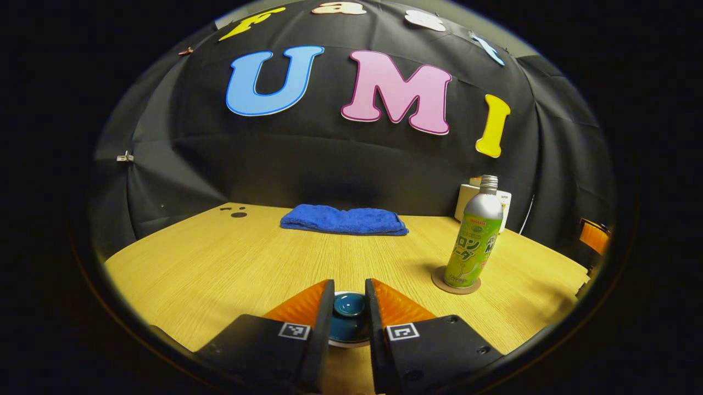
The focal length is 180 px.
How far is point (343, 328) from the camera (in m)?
0.09
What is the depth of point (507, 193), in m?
0.44
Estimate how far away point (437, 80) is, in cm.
44.8
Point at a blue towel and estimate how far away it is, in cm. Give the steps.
Location: (318, 218)
Edges: (283, 216), (404, 224)
Apparent span = sqrt((404 - 283)^2 + (224 - 216)^2) = 121 px
Real span: about 33.6 cm
Distance = focal length * real span / apparent span = 180 * 33.6 / 121 = 50.0 cm
